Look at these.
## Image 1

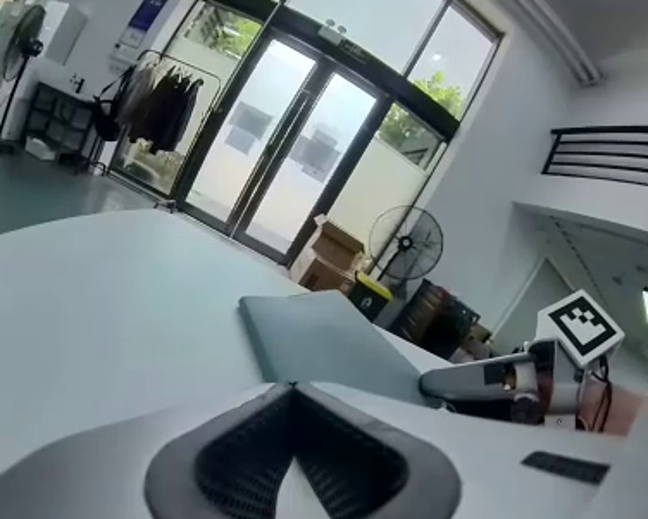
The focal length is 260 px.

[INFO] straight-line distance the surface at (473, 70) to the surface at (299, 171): 2.8 metres
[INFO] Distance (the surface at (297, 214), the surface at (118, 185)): 2.1 metres
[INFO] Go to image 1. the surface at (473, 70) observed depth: 2.8 metres
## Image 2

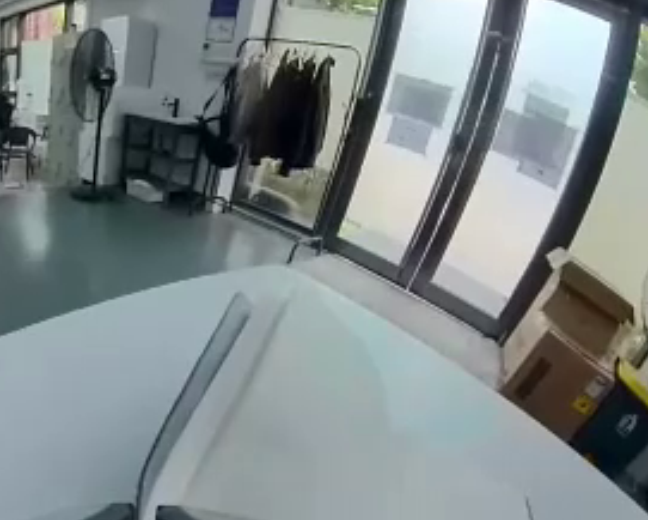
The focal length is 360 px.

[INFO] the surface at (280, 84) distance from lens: 2.6 metres
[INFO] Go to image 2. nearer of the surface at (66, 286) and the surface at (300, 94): the surface at (66, 286)
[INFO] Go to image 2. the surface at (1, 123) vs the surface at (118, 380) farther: the surface at (1, 123)
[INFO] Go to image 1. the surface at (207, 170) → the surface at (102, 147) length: 1.2 metres
